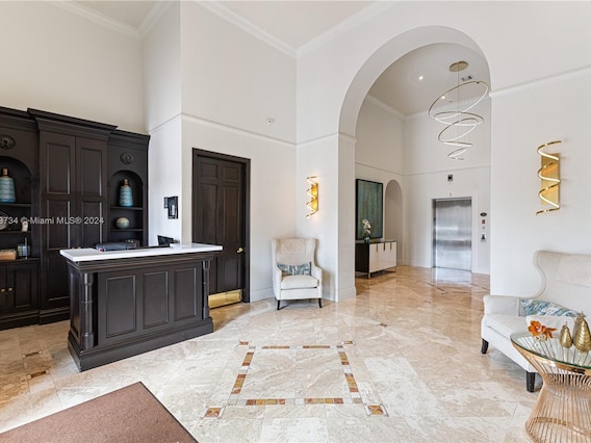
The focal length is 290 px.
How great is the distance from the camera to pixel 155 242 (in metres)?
5.15

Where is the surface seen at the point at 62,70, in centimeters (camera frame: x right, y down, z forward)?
(-379, -247, 486)

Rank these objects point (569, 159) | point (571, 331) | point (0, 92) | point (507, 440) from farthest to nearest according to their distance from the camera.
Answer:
point (0, 92) → point (569, 159) → point (571, 331) → point (507, 440)

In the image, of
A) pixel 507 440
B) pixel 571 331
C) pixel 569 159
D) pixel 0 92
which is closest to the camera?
pixel 507 440

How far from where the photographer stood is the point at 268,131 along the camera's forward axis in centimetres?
551

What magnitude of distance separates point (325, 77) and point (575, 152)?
3985 millimetres

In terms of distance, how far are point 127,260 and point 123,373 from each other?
109 cm

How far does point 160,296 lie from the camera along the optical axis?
3425mm

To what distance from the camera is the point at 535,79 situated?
3207 mm

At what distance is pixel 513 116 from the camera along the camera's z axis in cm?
338

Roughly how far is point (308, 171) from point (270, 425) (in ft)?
14.6

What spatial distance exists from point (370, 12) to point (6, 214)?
6.33 metres

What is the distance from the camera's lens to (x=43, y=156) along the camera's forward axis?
423 cm

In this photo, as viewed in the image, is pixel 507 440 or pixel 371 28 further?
pixel 371 28

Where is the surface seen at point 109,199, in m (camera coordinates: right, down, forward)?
(-3.20, -0.39, 5.12)

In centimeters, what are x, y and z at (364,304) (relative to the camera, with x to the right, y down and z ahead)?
(122, 145, 506)

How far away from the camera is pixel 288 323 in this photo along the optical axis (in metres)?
4.14

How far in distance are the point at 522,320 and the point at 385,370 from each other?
1.42m

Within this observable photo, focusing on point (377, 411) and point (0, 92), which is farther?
point (0, 92)

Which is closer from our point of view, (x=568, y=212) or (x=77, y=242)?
(x=568, y=212)

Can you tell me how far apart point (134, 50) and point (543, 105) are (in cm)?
655

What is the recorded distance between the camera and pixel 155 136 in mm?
5181

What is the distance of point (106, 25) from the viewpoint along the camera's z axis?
5214 mm
